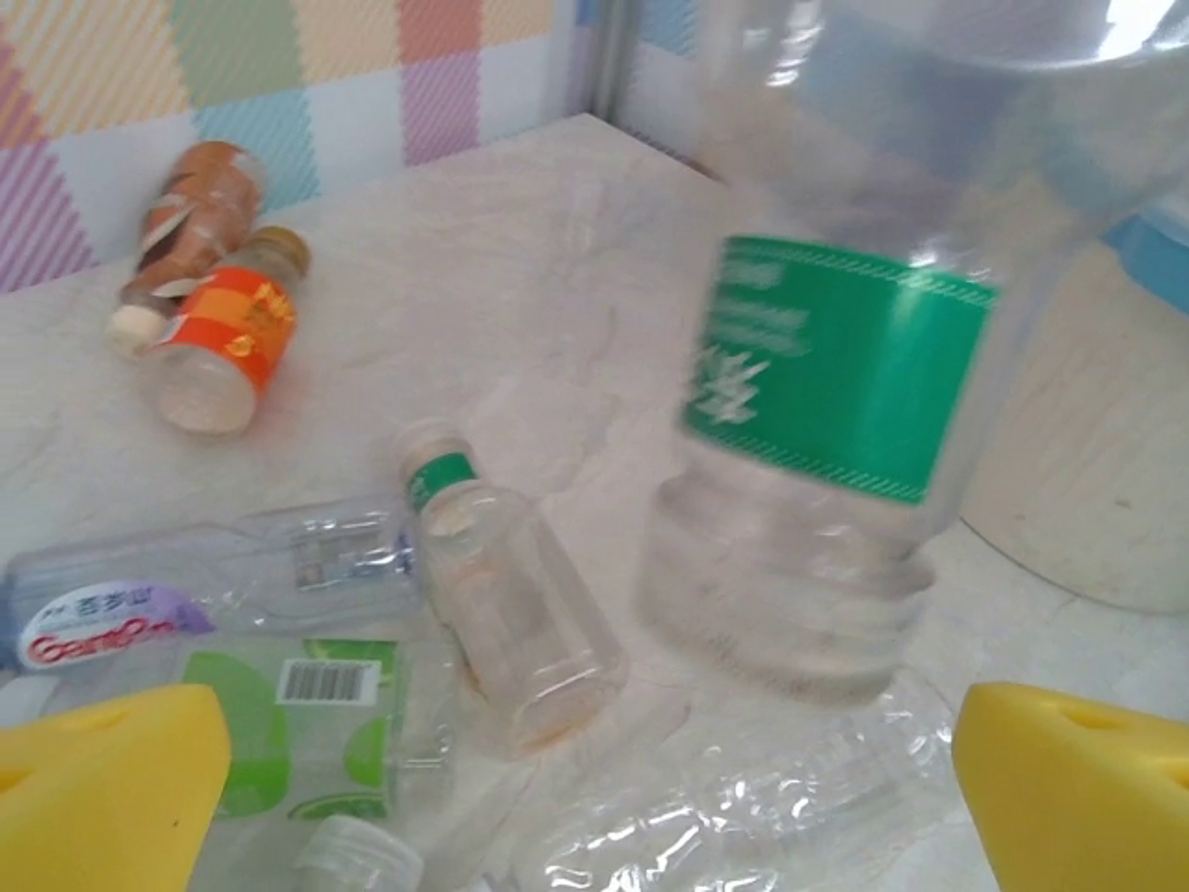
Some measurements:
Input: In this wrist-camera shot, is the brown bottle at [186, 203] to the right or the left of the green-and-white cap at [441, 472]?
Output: left
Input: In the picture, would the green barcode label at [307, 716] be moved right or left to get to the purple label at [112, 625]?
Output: left
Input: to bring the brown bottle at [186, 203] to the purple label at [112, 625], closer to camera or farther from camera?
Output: closer
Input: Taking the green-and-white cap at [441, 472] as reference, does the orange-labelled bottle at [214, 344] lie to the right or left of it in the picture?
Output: left
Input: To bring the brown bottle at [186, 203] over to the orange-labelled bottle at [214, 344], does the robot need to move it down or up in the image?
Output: down
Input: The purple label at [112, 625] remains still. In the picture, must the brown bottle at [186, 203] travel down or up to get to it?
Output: down
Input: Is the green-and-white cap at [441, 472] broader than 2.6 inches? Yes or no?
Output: no
